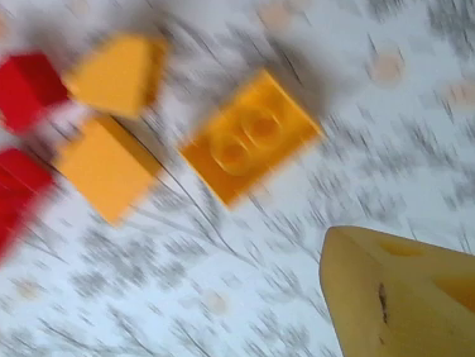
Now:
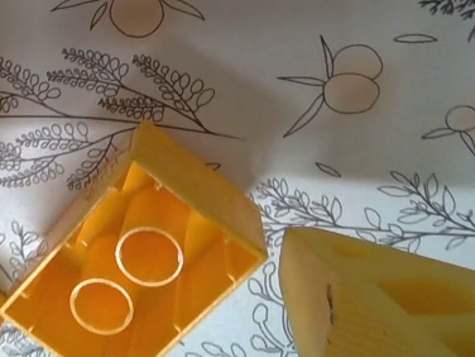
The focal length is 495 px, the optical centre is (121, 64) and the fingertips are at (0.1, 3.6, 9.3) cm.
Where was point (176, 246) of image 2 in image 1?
[280, 128]
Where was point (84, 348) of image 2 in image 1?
[213, 179]
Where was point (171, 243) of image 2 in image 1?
[278, 126]
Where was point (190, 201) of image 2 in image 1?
[292, 101]
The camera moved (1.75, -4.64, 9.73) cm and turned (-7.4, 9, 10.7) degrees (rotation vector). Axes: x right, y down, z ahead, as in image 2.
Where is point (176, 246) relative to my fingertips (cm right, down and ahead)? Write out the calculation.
Same point in image 1: (280, 128)
Lens distortion: small
Without the rotation = (280, 128) rotated by (7.4, -9, -10.7) degrees = (200, 41)
Disparity in y = 41 - 246 = -205 px
Pixels from centre = 41 - 64 = -23 px
Depth = (focal length * move down - pixels from centre * move ahead) / disparity = (495 * (-4.64) - (-23) * 9.73) / (-205) = (-2296.8 - (-223.79)) / (-205) = -2073.01 / (-205) = 10.1 cm
Right of the camera = (x - centre x) * depth / focal length = (176 - 121) * 10.1 / 495 = 1.1 cm
Down from the camera = (y - centre y) * depth / focal length = (246 - 64) * 10.1 / 495 = 3.7 cm
From the fingertips = (right, down, depth) - fingertips = (1.1, 3.7, 10.1) - (0.1, 3.6, 9.3) = (1.0, 0.1, 0.8) cm
Would closing now pinch that exact spot? maybe
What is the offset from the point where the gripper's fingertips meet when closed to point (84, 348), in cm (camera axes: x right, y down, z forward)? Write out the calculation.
Same point in image 1: (213, 179)
Lens distortion: small
Without the rotation = (213, 179) rotated by (7.4, -9, -10.7) degrees = (147, 101)
Disparity in y = 101 - 348 = -247 px
Pixels from centre = 101 - 64 = 37 px
Depth = (focal length * move down - pixels from centre * move ahead) / disparity = (495 * (-4.64) - 37 * 9.73) / (-247) = (-2296.8 - 360.01) / (-247) = -2656.81 / (-247) = 10.8 cm
Right of the camera = (x - centre x) * depth / focal length = (84 - 121) * 10.8 / 495 = -0.8 cm
Down from the camera = (y - centre y) * depth / focal length = (348 - 64) * 10.8 / 495 = 6.2 cm
From the fingertips = (right, down, depth) - fingertips = (-0.8, 6.2, 10.8) - (0.1, 3.6, 9.3) = (-0.9, 2.6, 1.5) cm
Would closing now pinch that exact spot? no
